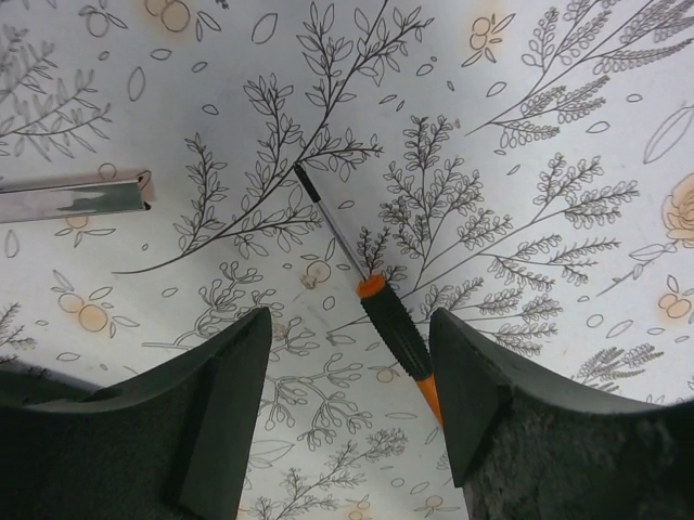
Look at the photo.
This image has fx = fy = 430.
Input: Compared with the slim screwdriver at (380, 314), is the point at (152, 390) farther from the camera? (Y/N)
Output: N
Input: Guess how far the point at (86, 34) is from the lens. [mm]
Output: 129 millimetres
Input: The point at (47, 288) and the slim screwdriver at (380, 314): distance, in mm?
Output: 129 millimetres
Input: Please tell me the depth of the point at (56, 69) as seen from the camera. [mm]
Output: 133 millimetres
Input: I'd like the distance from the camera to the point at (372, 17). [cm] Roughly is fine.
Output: 13 centimetres
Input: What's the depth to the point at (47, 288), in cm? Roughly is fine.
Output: 16 centimetres
